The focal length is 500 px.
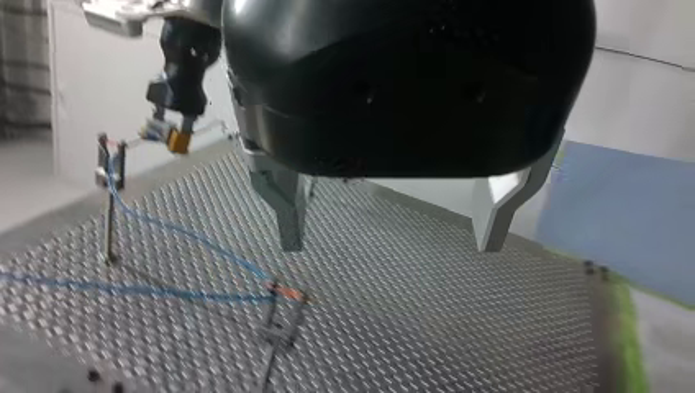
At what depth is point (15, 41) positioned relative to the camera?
2007 mm

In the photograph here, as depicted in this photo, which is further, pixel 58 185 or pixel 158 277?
pixel 58 185

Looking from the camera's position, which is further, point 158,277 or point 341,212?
point 341,212

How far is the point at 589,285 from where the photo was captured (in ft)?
2.910

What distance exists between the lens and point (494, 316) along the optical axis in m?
0.731

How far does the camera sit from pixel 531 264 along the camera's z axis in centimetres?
90.3

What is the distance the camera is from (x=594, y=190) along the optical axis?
1.132 metres

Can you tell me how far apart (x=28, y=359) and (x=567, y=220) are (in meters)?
1.062

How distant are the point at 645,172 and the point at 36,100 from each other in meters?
2.268

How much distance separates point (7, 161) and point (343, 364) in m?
2.024

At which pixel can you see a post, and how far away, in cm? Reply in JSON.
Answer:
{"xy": [110, 203], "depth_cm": 59.3}

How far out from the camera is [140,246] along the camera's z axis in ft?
2.185

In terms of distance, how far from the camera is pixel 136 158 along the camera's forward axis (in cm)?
181.6

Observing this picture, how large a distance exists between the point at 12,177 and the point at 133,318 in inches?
68.74

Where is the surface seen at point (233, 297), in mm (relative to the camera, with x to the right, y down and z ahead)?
(-143, 109, 606)

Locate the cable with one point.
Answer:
(177, 230)

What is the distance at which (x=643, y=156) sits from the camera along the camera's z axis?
1.061 m

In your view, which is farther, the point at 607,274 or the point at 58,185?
the point at 58,185

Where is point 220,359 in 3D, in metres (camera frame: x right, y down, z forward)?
(-0.141, 0.163, 0.536)
